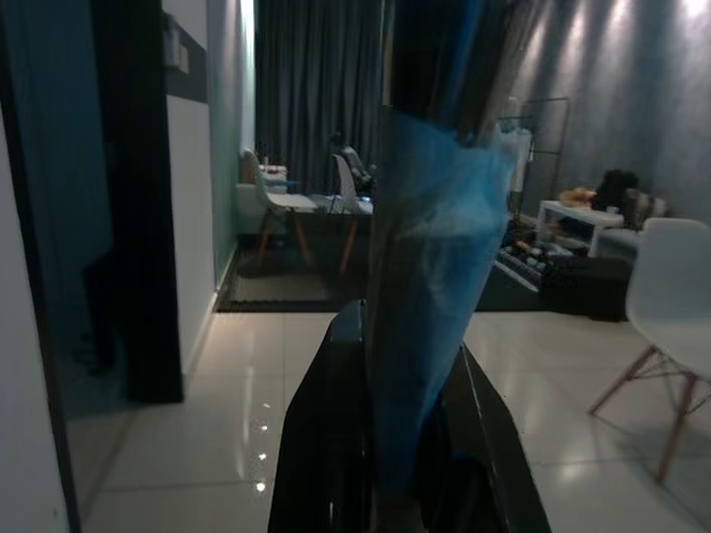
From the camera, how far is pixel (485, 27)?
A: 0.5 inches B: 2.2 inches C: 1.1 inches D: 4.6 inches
D
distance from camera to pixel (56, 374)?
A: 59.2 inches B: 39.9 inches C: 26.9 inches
C
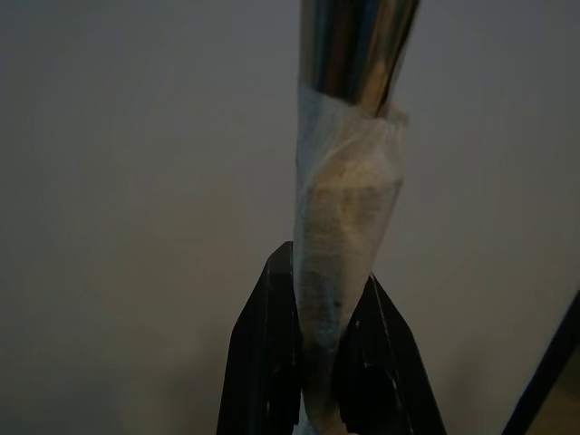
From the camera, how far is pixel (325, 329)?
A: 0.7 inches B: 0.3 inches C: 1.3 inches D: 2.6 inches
D
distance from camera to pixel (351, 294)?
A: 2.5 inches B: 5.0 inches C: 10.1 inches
A
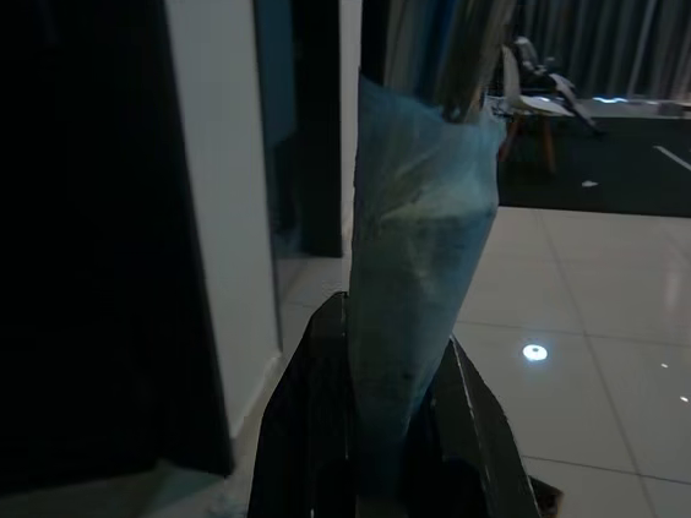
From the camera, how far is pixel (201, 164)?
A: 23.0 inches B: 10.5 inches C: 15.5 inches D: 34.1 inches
D
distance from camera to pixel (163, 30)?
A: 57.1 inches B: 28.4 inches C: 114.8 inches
B
